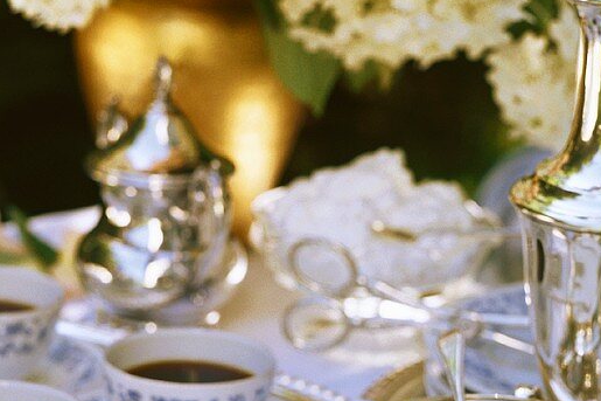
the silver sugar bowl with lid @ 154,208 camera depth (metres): 1.5
